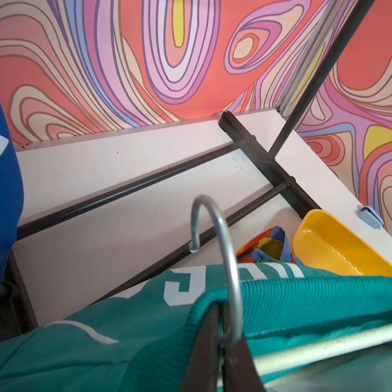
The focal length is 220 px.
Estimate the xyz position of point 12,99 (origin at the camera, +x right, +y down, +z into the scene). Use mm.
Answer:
(-336, -167, 439)

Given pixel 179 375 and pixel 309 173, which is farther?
pixel 309 173

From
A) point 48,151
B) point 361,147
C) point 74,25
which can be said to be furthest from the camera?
point 361,147

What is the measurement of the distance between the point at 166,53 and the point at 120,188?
309mm

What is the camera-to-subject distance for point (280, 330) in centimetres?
9.3

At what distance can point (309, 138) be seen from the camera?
0.77m

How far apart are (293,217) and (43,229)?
0.51 meters

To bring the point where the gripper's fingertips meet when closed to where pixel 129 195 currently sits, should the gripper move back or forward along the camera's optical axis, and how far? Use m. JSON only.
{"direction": "forward", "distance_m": 0.370}

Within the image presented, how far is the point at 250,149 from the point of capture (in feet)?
1.97

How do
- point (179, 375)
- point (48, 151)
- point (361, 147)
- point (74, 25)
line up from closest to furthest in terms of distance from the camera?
point (179, 375) < point (74, 25) < point (48, 151) < point (361, 147)

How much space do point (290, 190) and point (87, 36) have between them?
525mm

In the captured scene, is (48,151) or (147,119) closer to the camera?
(48,151)

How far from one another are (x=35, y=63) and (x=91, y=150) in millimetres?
166

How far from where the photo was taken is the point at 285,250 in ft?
1.04

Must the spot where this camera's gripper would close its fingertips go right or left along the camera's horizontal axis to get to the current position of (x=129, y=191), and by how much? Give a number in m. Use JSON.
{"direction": "left", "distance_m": 0.136}

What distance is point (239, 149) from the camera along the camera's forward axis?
621 millimetres

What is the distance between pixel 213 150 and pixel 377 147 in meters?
0.48

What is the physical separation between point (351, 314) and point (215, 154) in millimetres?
476

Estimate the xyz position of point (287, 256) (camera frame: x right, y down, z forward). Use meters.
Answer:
(0.140, 0.086, 0.319)

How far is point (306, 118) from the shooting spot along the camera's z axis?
0.76 m

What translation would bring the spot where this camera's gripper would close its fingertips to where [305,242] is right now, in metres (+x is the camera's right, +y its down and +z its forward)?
(0.244, 0.051, 0.388)

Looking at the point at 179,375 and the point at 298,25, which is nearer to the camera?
the point at 179,375

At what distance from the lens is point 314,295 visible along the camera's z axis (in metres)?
0.09

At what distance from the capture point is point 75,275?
14.52 inches

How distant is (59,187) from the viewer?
448 mm

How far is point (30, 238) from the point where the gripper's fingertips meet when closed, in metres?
0.40

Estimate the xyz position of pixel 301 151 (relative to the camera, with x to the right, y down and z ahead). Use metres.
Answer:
(0.345, -0.136, 0.680)
